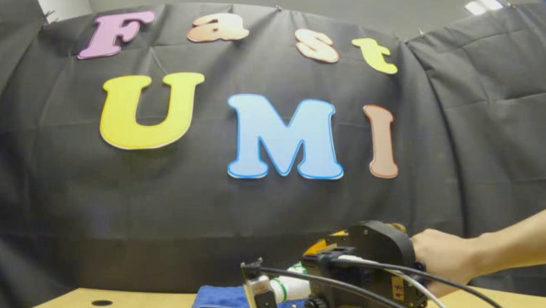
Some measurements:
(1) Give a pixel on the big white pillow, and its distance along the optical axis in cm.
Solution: This image doesn't seem to have a big white pillow in it.
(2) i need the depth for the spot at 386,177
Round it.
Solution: Around 90 centimeters.
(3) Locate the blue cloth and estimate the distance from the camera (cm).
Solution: 222,300, 50 centimeters
